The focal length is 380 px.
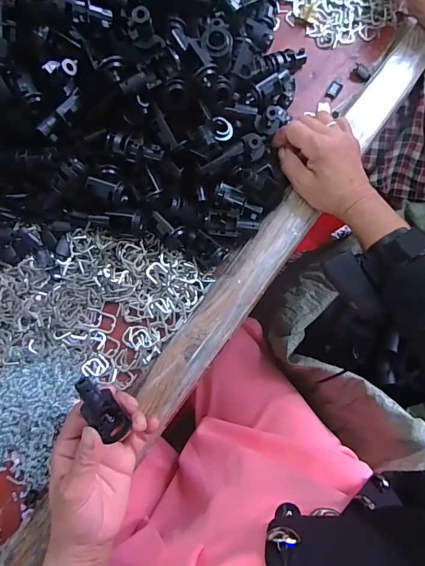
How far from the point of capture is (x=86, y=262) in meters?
0.362

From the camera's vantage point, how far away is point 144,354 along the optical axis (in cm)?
36.4

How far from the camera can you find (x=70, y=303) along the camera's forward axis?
35.6 centimetres

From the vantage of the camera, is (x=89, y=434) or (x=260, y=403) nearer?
(x=89, y=434)

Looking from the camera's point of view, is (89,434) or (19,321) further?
(19,321)

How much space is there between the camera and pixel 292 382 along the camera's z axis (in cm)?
51.9

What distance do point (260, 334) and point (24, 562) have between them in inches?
14.34

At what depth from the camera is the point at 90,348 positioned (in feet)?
1.186

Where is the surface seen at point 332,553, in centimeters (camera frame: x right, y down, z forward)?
(6.8, 15.4, 21.3)

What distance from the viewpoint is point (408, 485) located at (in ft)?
1.491

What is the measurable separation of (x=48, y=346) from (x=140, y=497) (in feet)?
0.770

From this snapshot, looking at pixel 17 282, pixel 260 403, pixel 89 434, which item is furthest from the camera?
pixel 260 403

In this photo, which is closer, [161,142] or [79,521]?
[79,521]

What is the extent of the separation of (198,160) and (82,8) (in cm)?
14.6

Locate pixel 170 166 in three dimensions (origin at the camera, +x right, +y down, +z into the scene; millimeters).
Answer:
(-40, -110, 354)

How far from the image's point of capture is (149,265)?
14.59 inches

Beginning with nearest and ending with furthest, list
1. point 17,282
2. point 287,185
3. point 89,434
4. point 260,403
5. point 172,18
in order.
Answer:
point 89,434 < point 172,18 < point 17,282 < point 287,185 < point 260,403

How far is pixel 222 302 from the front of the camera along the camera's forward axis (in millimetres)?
369

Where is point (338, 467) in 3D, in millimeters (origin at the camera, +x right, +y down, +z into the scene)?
(145, 213, 432)

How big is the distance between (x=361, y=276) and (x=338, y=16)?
316mm

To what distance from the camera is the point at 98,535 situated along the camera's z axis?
0.290 metres

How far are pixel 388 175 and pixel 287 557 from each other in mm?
488

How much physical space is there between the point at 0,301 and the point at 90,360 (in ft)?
0.331
